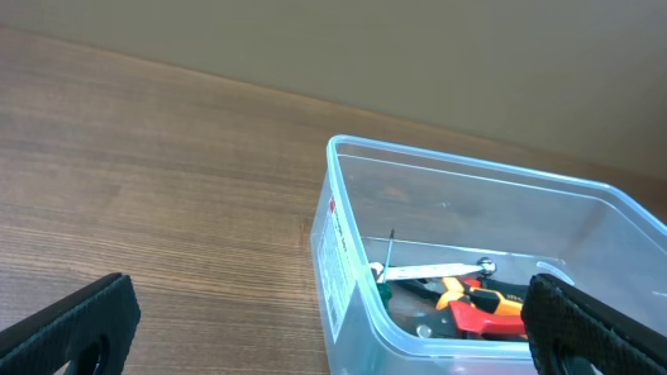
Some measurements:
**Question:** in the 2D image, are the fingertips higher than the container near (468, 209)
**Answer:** No.

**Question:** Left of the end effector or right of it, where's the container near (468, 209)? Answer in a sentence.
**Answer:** For alignment with the container, the direction of travel is right.

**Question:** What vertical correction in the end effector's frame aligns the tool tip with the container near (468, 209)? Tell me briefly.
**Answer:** Move the gripper 14.8 cm down.

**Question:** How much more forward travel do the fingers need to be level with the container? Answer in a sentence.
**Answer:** Measured along the approach axis, the fingertips are short of the container by 24.9 cm.

